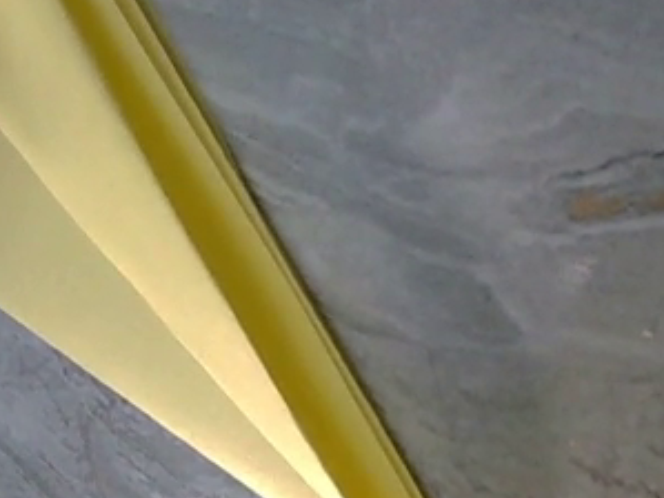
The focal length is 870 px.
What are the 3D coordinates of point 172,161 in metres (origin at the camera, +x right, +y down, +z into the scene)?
(-0.018, -0.010, 0.102)

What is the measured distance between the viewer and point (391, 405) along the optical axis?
92 mm

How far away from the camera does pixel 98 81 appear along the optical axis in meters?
0.104

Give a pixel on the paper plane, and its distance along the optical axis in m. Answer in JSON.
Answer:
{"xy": [21, 198], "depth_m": 0.134}

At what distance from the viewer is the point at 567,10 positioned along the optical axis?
6.2cm

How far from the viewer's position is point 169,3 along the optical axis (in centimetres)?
9.3

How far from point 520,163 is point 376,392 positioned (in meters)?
0.034

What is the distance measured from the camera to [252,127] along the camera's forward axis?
0.092 m

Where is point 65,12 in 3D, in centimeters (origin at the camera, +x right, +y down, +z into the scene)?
(-2.9, -2.6, 10.3)

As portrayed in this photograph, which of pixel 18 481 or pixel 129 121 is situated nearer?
pixel 129 121

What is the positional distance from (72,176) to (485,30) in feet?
0.226

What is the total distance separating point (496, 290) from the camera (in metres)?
0.076

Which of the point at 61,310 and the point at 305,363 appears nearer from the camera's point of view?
the point at 305,363

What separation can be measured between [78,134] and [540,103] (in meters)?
0.066

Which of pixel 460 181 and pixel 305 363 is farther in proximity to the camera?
pixel 305 363

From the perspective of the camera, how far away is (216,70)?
92 mm

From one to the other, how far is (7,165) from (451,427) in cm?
8.0

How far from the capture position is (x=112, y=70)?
0.103 metres
